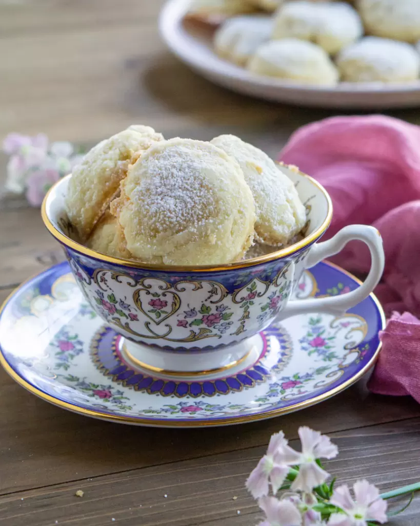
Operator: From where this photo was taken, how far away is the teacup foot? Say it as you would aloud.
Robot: thirty-six centimetres
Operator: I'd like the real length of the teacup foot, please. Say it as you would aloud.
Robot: five centimetres
